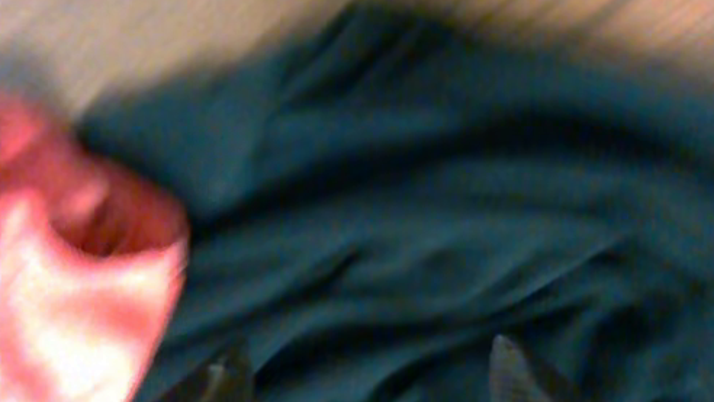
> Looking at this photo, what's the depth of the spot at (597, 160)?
approx. 7 inches
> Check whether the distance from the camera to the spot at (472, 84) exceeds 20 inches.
no
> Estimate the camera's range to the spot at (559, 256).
approx. 8 inches
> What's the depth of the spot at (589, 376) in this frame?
approx. 7 inches
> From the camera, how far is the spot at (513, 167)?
approx. 8 inches
